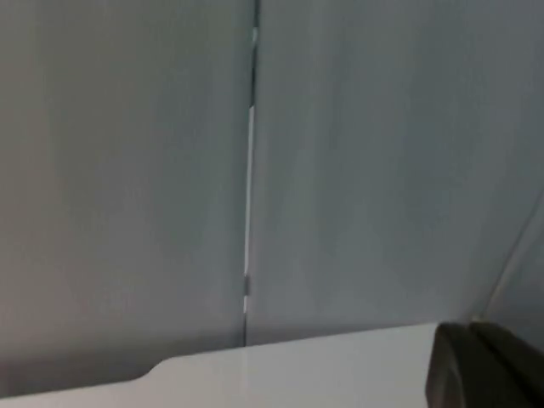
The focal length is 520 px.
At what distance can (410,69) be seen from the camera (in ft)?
1.910

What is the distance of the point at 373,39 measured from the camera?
55.4 cm

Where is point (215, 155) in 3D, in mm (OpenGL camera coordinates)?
(-66, 76, -614)

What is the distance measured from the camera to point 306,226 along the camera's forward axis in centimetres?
71.0

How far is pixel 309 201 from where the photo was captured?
2.236ft

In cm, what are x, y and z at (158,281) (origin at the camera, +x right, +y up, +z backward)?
(-15.9, -8.9, -73.2)

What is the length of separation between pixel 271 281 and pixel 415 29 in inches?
15.55

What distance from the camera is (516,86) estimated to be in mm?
616

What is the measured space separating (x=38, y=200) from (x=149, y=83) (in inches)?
8.03

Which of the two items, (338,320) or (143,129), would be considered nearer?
(143,129)

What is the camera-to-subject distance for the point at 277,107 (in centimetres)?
58.8

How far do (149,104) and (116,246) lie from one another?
211 mm

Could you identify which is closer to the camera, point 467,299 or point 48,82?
point 48,82

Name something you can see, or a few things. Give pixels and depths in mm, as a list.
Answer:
- grey partition wall (258, 169): 638 mm

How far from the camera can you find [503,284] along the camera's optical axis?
33.45 inches

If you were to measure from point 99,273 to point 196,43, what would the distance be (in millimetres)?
346

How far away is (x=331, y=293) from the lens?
0.803 m

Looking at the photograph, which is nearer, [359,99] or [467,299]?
[359,99]
